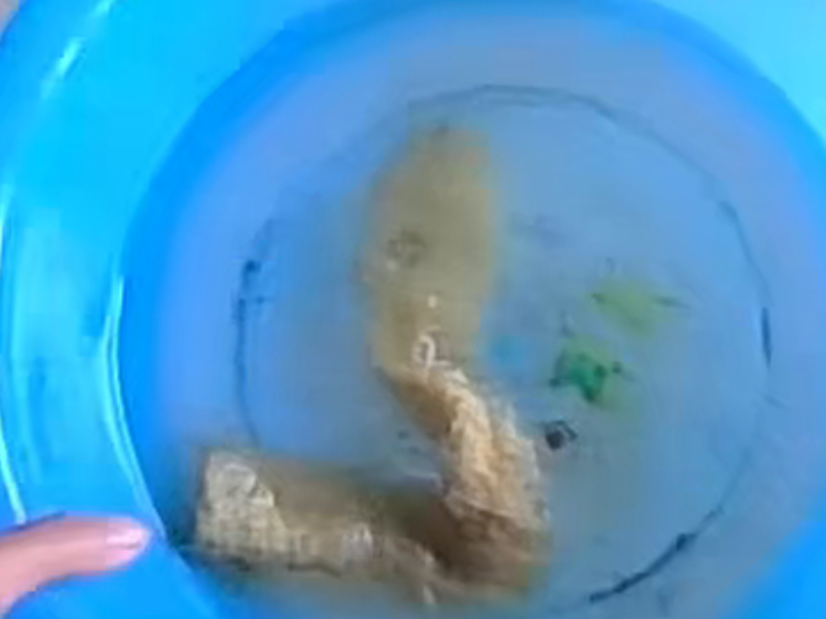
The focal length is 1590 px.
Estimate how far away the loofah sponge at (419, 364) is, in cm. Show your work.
Opposite edges: (425, 127), (425, 604)
Actual span ≈ 16.6 cm
Apparent span = 604 - 127 = 477 px
Distance from the camera = focal length * actual span / apparent span = 1590 * 16.6 / 477 = 55.3 cm
